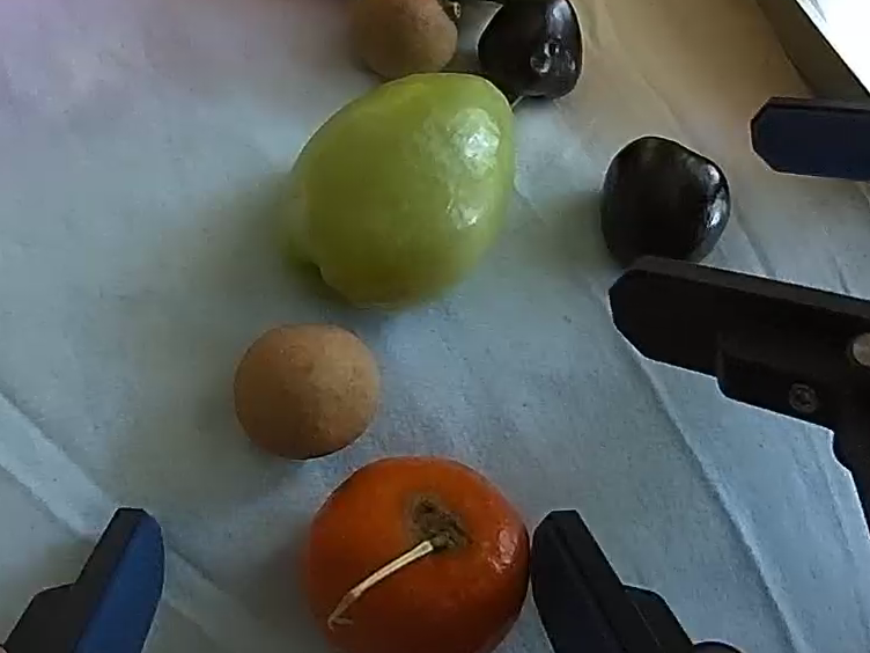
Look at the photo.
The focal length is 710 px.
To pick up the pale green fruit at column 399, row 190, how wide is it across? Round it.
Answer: Just about 4 centimetres.
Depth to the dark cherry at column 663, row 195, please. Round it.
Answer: Close to 13 centimetres.
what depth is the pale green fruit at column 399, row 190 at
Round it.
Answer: The depth is 12 centimetres.
